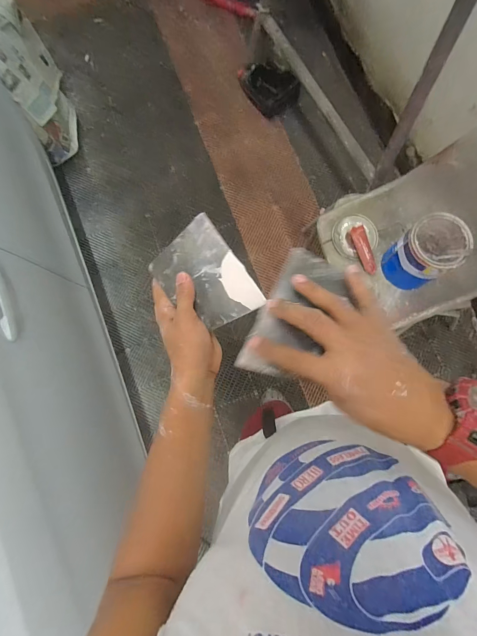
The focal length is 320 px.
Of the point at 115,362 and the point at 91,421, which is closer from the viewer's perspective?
the point at 91,421

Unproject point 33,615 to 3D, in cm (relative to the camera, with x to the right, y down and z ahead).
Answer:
(-35.9, 52.1, 55.7)

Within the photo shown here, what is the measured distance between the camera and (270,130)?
1.635 m

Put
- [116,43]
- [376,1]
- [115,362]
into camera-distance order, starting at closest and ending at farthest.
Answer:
[115,362] → [376,1] → [116,43]

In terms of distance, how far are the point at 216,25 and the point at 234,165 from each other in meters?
0.779

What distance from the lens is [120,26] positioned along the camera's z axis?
177.8 cm

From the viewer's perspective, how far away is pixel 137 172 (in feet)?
5.511

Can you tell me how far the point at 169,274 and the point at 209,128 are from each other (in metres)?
1.545

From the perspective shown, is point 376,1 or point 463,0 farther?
point 376,1

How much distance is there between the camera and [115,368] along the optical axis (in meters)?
1.172

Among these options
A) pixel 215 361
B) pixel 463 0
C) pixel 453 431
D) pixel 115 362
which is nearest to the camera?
pixel 453 431

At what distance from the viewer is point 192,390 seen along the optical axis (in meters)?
0.369

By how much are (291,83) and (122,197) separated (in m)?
1.027

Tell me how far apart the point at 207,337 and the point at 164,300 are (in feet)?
0.251

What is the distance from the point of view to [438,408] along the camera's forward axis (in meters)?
0.274

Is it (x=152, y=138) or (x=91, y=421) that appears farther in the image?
(x=152, y=138)

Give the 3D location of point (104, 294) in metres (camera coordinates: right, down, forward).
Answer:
(-0.632, -0.111, 1.500)

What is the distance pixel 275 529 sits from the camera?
27.4cm

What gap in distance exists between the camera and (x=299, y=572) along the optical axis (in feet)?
0.757

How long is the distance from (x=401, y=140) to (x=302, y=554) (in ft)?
4.035

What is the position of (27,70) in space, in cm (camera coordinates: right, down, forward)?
(-90.2, -105.7, 136.0)

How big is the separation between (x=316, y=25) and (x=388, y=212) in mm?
1369

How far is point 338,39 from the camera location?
1804 millimetres
